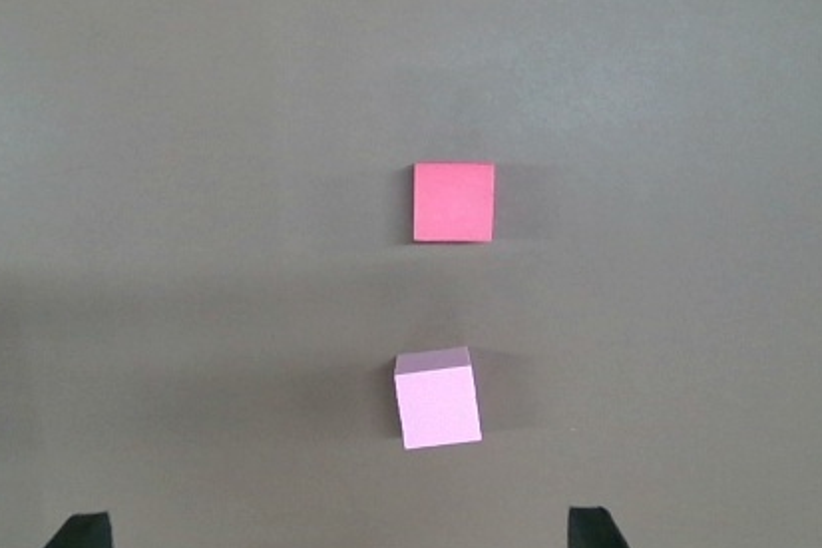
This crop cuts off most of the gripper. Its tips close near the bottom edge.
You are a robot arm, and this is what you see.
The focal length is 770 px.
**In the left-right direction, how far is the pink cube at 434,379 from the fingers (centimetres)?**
4.7 centimetres right

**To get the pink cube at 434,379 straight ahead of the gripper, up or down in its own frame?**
down

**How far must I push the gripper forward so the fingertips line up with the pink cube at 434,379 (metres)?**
0.421 metres

